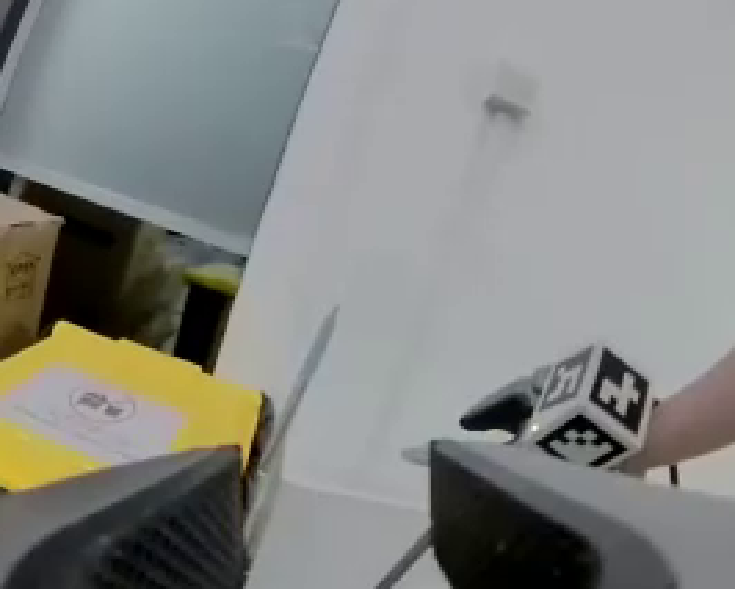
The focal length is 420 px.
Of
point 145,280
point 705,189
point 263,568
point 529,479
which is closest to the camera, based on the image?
point 529,479

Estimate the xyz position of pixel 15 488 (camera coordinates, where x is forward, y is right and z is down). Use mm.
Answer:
(337, -360, 214)

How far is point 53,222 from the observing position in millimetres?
748

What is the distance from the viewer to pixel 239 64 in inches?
38.09

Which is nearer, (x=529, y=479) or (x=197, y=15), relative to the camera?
(x=529, y=479)

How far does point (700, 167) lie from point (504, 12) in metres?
0.620

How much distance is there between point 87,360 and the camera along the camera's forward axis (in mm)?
567

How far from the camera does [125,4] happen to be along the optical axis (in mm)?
891

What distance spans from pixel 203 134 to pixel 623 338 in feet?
3.786

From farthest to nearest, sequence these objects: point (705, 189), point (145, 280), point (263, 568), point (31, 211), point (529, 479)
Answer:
point (145, 280) > point (705, 189) > point (31, 211) > point (263, 568) > point (529, 479)

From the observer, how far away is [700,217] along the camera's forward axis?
876mm

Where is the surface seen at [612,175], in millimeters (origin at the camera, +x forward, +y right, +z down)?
(816, 534, -246)

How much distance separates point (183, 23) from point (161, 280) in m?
1.004

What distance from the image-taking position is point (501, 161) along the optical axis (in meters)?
0.774

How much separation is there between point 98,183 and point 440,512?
1209 mm

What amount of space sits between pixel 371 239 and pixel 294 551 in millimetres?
552

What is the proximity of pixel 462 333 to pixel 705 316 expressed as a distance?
69.4 centimetres

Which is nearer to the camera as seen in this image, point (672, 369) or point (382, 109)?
point (382, 109)

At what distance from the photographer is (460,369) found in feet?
2.744

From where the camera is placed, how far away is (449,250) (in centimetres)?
78.8

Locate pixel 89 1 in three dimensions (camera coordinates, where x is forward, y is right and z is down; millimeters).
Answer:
(872, -795, -830)

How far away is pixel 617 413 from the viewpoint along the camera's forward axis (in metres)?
0.282

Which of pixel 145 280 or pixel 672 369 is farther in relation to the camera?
pixel 145 280
